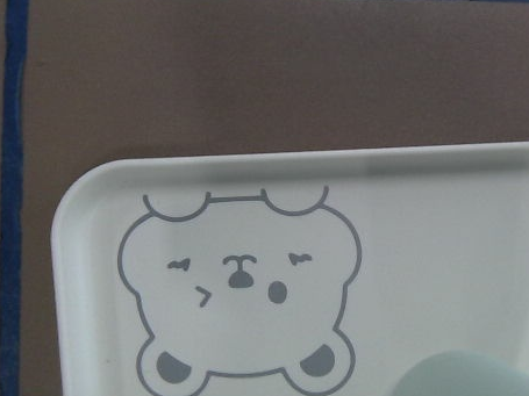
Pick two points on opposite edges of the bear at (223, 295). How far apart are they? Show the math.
Actual size ≈ 9.2 cm
Endpoints: (132, 299), (348, 290)
Size in pixels = sqrt((348 - 132)^2 + (299 - 290)^2) = 216 px
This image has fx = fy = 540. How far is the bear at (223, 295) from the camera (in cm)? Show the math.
Depth = focal length * actual size / size in pixels = 540 * 9.2 / 216 = 23.0 cm
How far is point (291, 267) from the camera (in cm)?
22.8
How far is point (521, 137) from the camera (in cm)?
22.6
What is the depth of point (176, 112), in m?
0.227
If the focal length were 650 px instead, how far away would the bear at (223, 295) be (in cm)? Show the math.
Depth = focal length * actual size / size in pixels = 650 * 9.2 / 216 = 27.7 cm
